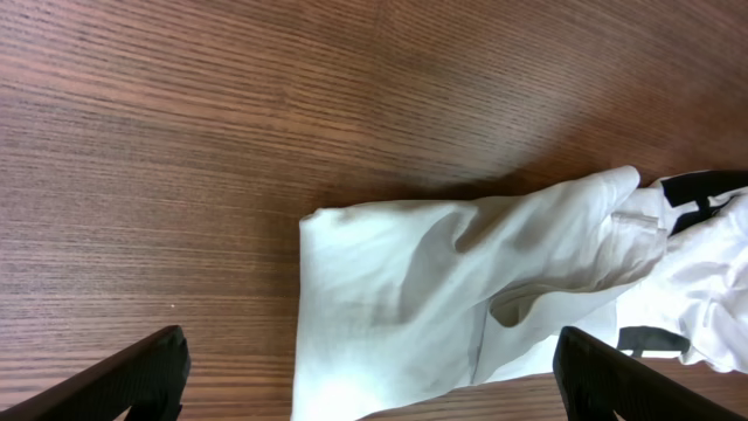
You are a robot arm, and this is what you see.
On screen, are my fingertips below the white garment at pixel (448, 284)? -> yes
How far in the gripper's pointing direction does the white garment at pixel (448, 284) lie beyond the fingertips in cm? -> 11.7
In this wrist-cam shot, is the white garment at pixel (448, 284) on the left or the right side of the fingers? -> right
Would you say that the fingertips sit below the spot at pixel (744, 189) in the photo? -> yes
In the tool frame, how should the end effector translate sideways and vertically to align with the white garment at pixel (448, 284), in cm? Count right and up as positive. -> 4.5, -6.9
